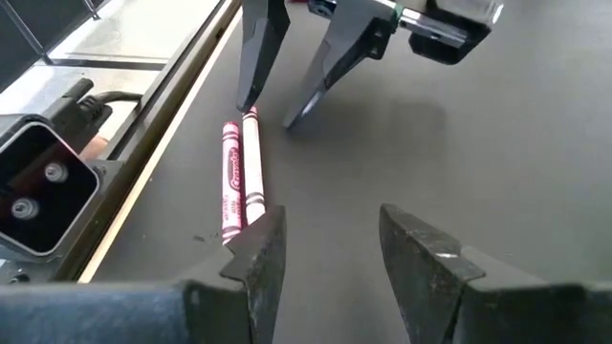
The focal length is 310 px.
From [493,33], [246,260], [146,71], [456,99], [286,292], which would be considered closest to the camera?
[246,260]

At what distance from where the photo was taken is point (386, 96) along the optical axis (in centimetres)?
20.4

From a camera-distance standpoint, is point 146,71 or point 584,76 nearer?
point 584,76

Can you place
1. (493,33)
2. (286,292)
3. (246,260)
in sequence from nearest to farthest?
1. (246,260)
2. (286,292)
3. (493,33)

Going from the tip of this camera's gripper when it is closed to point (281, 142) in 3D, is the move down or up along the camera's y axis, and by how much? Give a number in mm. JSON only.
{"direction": "up", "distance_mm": 36}

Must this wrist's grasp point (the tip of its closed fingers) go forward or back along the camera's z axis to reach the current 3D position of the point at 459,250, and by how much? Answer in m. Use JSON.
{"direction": "back", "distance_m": 0.038}

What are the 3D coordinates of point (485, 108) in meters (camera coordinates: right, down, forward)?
(0.111, -0.039, 0.192)

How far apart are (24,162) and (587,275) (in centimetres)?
22.5

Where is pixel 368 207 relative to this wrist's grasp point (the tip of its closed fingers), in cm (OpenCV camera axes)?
(2.0, -0.1, 4.1)

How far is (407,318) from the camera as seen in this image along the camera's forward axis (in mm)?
86

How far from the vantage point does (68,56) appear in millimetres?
1686

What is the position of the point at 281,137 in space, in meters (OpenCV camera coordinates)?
(-0.014, -0.021, 0.184)

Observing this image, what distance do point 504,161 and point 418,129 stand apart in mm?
48

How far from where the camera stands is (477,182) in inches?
6.18

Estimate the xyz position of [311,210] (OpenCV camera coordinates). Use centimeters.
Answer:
(0.3, 1.9, 15.1)

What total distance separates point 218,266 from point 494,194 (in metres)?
0.141

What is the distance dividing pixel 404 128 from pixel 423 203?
0.052m

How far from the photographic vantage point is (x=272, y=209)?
0.102m

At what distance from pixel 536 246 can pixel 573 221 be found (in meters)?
0.025

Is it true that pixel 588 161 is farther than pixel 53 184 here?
Yes

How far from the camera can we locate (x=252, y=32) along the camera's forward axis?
161 millimetres

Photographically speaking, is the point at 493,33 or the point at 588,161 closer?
the point at 588,161

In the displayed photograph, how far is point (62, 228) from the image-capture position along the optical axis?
132 mm

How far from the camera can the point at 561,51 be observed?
0.745 ft

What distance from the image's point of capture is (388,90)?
0.680ft

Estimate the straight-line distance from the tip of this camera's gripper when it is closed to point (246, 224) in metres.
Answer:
0.054

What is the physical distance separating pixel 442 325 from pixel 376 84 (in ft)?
0.567
